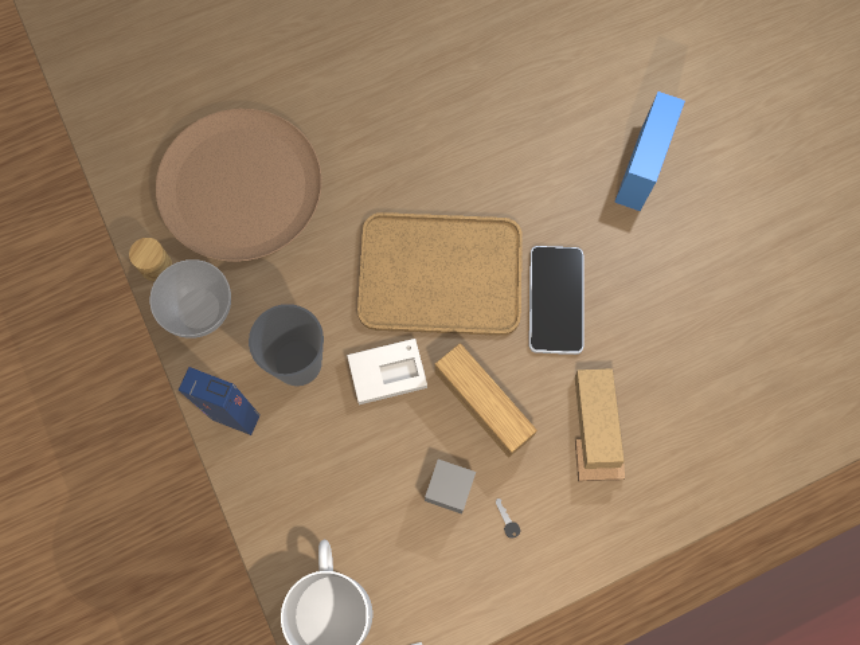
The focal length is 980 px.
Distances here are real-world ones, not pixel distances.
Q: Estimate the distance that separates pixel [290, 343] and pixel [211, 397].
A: About 21.1 centimetres
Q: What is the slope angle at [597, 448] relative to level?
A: About 9°
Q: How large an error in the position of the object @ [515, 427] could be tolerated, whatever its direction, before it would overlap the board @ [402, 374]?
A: About 1.3 centimetres
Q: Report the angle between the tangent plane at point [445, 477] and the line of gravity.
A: About 90°
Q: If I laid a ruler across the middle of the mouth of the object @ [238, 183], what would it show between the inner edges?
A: About 21.3 centimetres
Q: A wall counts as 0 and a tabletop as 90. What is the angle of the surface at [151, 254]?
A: About 90°
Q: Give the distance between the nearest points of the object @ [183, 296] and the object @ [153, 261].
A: About 1.3 centimetres
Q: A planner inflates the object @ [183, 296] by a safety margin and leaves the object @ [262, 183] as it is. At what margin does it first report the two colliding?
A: About 2.3 centimetres
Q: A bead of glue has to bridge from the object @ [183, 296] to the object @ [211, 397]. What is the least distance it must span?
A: About 7.3 centimetres
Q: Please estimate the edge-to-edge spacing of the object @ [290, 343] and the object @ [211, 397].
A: About 3.7 centimetres
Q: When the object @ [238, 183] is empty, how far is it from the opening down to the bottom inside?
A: About 1.3 centimetres
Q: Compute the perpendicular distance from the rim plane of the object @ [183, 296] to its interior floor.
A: About 4.7 centimetres
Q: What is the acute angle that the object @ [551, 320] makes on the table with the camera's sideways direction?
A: About 88°
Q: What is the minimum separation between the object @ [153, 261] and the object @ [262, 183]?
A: About 2.1 centimetres
